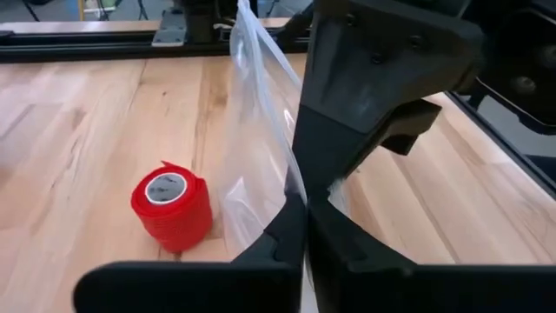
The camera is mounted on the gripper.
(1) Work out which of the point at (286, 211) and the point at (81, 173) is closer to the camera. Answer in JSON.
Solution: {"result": "point at (286, 211)"}
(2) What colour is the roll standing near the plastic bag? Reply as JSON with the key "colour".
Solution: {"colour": "red"}
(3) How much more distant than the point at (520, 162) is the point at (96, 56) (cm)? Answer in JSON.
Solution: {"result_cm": 14.2}
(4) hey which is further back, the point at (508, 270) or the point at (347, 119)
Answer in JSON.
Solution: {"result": "point at (347, 119)"}
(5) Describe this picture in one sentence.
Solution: Black robot grippers are at a clear plastic bag over a wooden table, with a roll of wrap standing nearby.
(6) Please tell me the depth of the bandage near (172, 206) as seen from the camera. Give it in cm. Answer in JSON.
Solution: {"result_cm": 20.5}
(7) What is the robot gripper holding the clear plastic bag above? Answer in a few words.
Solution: A wooden tabletop
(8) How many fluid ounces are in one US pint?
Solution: There are 16 US fluid ounces in one US pint.
